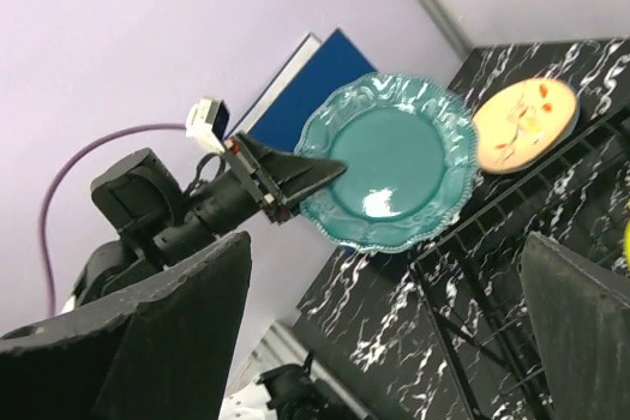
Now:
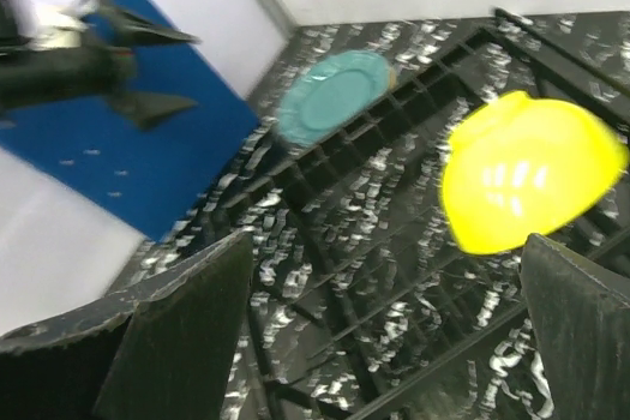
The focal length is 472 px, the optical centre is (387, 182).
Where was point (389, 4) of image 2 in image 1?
[570, 24]
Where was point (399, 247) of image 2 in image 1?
hidden
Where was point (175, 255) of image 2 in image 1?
[366, 261]
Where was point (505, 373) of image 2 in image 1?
out of view
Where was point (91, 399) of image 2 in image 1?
on the gripper
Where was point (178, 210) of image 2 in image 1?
hidden
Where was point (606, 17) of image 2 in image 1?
out of view
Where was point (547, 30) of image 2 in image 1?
out of view
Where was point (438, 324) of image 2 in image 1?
hidden
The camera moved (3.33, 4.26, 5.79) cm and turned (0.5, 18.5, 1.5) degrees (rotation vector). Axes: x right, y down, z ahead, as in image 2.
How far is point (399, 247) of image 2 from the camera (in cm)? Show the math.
In image 1: hidden, so can't triangulate
Depth ≈ 58.9 cm
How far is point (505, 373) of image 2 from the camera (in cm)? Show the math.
In image 1: out of view, so can't triangulate
Depth ≈ 45.3 cm
